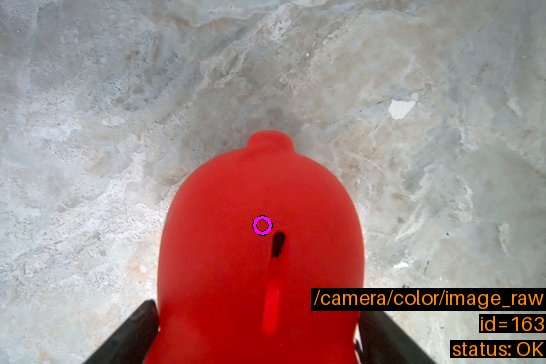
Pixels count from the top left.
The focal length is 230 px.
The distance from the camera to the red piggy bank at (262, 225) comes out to 0.090m.
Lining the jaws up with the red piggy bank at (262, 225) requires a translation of 0.002m to the right and 0.032m up.
